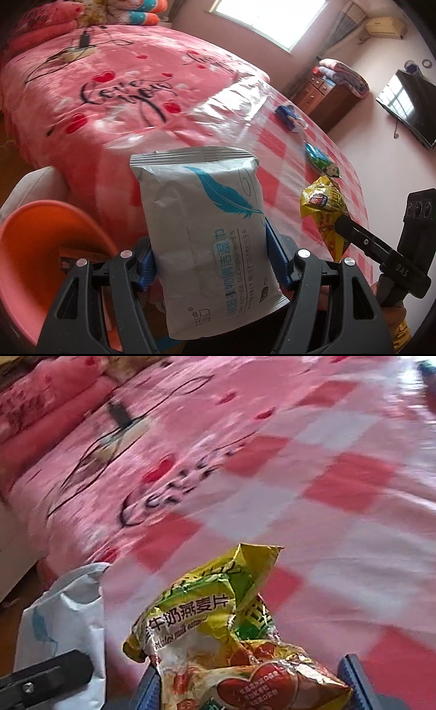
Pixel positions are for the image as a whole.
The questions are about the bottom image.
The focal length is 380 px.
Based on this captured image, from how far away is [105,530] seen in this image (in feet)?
2.005

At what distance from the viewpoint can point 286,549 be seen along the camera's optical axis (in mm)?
236

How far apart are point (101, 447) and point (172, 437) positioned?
0.242 meters

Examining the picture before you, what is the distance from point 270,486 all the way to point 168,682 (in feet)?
0.691

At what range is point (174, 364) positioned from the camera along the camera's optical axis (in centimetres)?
152.6

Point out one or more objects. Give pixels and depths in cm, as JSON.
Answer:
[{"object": "crumpled yellow snack bag", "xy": [237, 673], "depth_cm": 9.6}]

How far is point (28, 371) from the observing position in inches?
58.58

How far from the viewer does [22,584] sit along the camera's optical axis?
178.2cm

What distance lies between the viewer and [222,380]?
38.40 inches

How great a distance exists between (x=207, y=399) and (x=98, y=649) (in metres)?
0.826

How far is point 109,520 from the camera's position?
0.639 m

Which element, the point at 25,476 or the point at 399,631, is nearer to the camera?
the point at 399,631

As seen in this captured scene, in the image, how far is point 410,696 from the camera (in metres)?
0.134

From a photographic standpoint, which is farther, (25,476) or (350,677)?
(25,476)

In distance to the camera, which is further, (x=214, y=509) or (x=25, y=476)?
(x=25, y=476)

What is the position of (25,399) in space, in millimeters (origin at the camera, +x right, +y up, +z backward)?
(-825, 577, -1396)

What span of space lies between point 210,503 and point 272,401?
1.503 feet

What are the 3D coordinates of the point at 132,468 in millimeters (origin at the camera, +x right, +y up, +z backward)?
(-185, 140, -798)
